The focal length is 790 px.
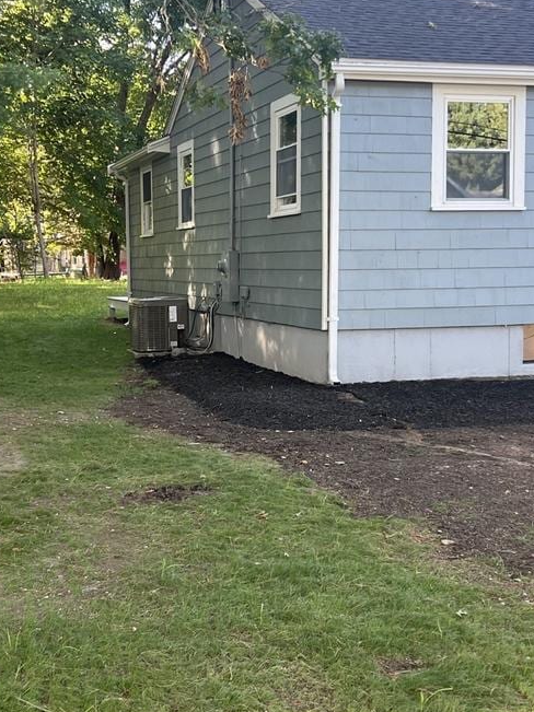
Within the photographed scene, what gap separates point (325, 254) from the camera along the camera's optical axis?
8501 mm

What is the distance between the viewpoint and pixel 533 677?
281 centimetres

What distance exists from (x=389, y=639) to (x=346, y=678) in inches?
13.8

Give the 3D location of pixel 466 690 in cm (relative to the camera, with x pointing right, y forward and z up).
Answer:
(68, 273, -114)

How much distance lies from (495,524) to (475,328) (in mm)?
4977

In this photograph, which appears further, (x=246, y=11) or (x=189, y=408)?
(x=246, y=11)

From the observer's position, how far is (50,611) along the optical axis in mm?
3266

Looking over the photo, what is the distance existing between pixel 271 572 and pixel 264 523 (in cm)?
72

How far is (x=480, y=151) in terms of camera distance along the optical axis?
8846 millimetres

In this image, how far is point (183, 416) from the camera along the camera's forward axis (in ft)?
24.5

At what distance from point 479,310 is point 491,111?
7.27ft

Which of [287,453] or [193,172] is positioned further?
[193,172]

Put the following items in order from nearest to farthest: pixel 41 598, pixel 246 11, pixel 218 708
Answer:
pixel 218 708
pixel 41 598
pixel 246 11

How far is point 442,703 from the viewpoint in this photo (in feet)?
8.64

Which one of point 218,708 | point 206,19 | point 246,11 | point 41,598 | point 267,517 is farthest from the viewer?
point 246,11

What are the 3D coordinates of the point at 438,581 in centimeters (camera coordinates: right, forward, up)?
(77, 361, -102)

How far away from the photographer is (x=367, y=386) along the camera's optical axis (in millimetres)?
8583

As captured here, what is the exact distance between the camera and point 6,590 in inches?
138

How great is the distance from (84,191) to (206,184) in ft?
38.9

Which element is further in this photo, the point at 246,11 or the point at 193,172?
the point at 193,172

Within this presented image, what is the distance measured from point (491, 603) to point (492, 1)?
9931 millimetres

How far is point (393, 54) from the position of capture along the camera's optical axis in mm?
8501

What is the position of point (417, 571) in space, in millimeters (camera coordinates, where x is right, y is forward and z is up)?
(703, 3723, -1008)
